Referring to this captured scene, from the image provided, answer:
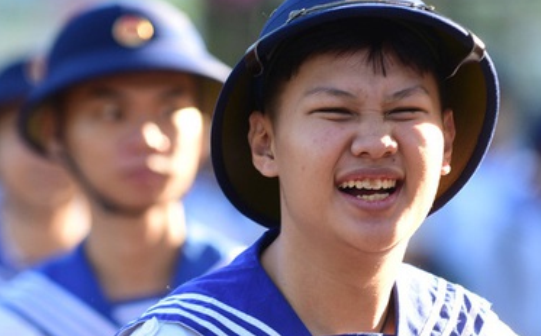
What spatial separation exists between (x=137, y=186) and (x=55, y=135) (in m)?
0.79

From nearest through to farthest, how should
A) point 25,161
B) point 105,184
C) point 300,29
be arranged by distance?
point 300,29
point 105,184
point 25,161

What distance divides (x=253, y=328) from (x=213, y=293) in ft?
0.54

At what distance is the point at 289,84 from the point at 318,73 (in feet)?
0.41

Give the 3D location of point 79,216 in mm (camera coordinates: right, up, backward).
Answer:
(-682, -173, -14114)

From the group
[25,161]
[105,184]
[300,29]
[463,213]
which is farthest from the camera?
[463,213]

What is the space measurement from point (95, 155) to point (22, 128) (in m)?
0.96

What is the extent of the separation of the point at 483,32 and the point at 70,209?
29.6 metres

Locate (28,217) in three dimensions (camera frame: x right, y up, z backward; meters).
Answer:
(-0.83, -0.17, -13.63)

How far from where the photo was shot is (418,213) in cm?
734

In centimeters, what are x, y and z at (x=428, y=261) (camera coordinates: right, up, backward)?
(95, -56, -2382)

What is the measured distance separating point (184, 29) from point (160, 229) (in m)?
0.69

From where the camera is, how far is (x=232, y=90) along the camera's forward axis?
7611 mm

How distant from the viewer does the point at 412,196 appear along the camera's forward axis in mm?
7255

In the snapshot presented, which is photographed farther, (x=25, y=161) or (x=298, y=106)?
(x=25, y=161)

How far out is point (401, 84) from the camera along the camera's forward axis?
287 inches

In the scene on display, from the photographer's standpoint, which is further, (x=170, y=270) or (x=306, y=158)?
(x=170, y=270)

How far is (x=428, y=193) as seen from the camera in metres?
7.34

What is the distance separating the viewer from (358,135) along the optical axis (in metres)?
7.15

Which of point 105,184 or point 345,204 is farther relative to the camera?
point 105,184

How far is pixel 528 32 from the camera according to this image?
4608 centimetres

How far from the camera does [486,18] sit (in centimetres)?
4353

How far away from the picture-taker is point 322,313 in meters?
7.52
